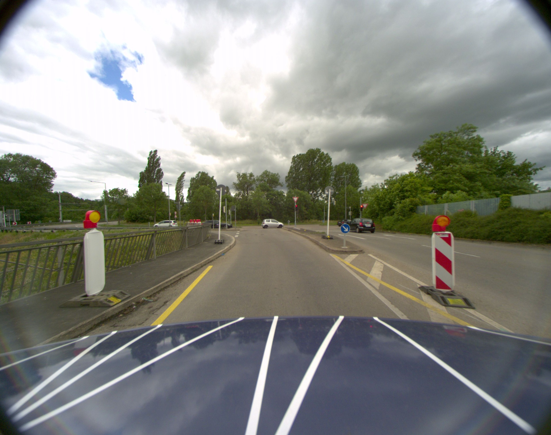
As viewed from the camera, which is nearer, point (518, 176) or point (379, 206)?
point (379, 206)

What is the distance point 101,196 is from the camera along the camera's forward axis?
147 feet

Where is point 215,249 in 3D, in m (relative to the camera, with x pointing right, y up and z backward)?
(-2.93, -1.42, -9.23)

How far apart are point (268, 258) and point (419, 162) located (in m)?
32.6

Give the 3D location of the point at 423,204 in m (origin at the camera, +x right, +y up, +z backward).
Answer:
(14.62, 1.50, -19.24)

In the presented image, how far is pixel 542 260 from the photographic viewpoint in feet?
20.1

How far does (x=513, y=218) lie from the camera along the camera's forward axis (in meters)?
10.1

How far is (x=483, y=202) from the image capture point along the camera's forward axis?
21274mm

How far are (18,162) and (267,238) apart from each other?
102 m

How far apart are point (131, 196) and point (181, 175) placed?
18.8 metres

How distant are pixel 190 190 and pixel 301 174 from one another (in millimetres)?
44816

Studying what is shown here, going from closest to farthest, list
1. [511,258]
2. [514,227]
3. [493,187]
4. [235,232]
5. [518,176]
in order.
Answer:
1. [511,258]
2. [514,227]
3. [235,232]
4. [493,187]
5. [518,176]

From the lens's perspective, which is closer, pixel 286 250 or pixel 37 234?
pixel 286 250

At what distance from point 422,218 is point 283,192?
142 ft

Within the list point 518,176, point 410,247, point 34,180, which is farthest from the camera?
point 34,180

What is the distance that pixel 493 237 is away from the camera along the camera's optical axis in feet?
34.5

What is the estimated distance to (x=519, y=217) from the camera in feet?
32.5

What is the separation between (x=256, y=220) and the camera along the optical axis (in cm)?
5587

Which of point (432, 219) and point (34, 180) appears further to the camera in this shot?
point (34, 180)

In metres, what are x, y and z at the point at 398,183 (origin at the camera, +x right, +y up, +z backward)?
(13.88, 4.07, -22.03)

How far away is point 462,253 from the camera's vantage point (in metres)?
7.32

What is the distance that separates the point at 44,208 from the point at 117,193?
52702mm

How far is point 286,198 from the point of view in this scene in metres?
52.2
